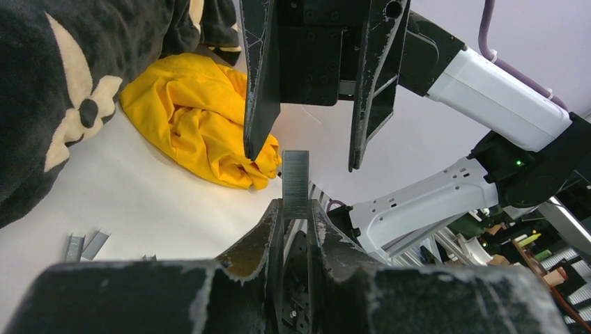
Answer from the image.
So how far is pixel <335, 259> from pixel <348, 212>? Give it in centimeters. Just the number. 39.2
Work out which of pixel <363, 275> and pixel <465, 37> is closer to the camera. pixel <363, 275>
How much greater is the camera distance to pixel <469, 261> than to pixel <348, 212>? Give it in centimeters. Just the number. 77.0
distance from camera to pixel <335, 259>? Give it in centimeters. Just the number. 7.7
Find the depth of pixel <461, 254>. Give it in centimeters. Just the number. 123.5
